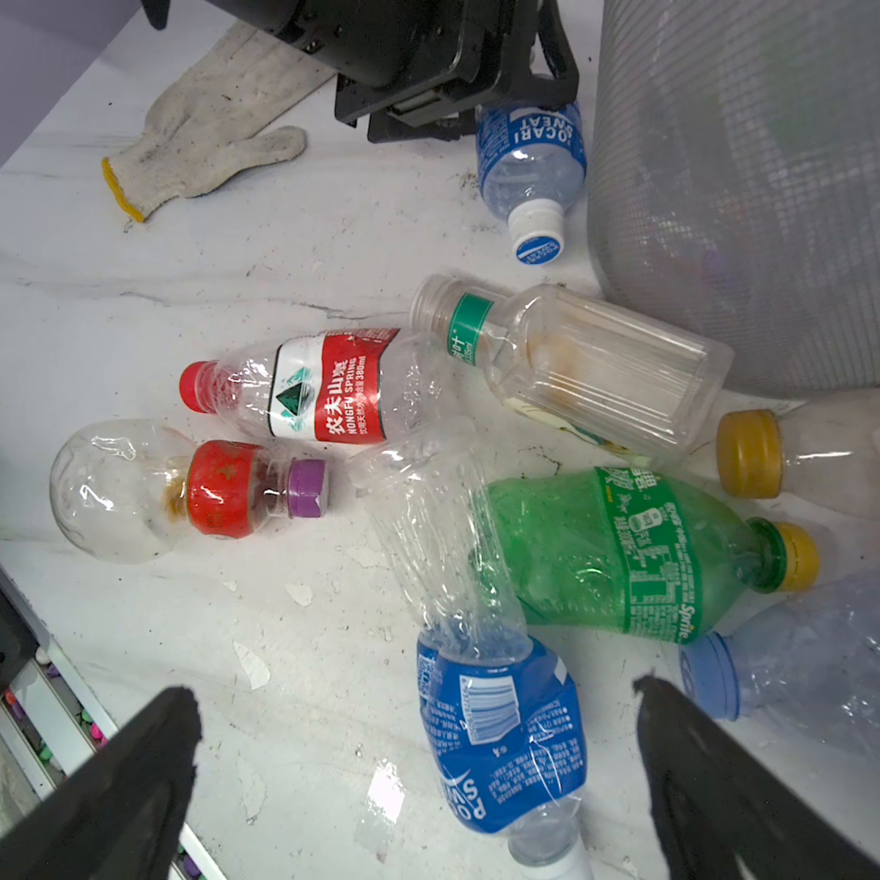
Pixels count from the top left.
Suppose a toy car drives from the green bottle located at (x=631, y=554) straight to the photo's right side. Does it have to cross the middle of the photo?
no
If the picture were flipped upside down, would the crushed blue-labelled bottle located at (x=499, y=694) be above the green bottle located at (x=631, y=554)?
yes
